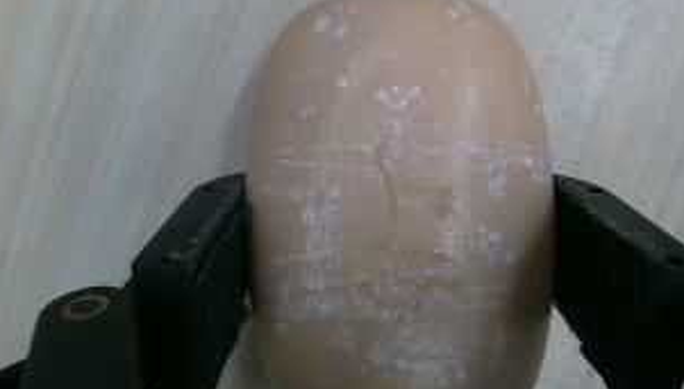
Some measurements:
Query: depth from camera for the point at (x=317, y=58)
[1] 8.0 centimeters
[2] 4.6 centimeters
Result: [1]
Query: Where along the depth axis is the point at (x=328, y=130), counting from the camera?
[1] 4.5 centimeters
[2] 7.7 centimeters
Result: [2]
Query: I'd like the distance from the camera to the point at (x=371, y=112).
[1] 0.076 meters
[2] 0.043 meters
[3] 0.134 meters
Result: [1]
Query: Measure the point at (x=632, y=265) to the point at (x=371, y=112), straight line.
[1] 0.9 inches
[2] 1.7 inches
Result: [2]
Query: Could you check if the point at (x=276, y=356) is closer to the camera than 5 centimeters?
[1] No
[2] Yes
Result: [1]
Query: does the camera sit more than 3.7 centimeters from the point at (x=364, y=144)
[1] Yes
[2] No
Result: [1]
